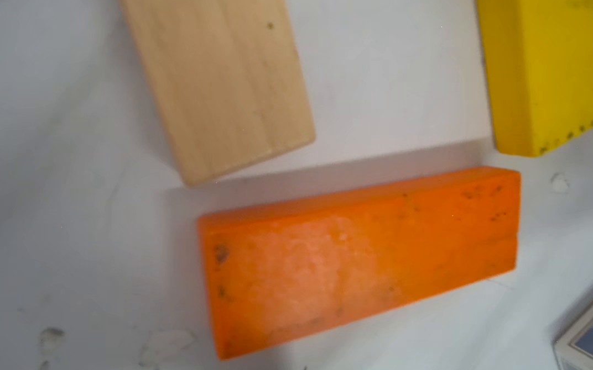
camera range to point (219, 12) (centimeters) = 6.8
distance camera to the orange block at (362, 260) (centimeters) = 9.1
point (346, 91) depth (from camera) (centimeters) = 9.5
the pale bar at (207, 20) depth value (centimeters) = 6.7
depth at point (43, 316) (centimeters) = 7.8
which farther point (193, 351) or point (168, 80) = point (193, 351)
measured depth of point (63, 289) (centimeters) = 7.9
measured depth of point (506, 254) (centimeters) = 10.8
